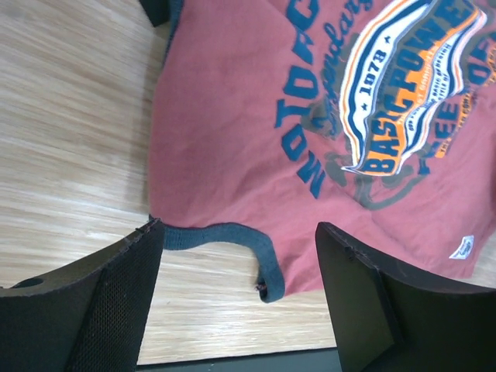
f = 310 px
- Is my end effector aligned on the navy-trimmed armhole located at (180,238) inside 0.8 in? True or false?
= False.
